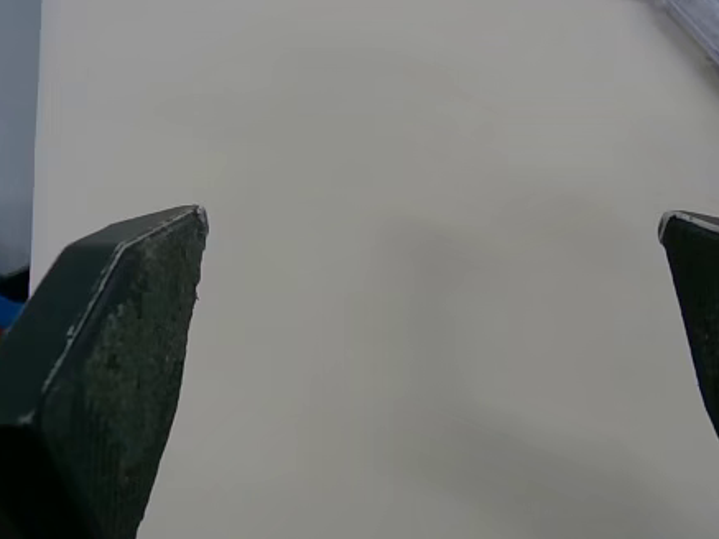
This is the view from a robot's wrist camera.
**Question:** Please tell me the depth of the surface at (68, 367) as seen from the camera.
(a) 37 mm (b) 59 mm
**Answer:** (b)

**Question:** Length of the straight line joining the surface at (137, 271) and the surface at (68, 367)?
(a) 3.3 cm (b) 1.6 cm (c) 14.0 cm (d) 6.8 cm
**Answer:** (b)

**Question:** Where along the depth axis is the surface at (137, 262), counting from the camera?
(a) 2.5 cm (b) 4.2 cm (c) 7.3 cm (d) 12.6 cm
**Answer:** (c)

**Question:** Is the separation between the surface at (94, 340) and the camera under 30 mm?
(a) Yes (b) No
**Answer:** (b)

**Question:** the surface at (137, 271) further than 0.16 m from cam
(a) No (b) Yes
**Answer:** (a)

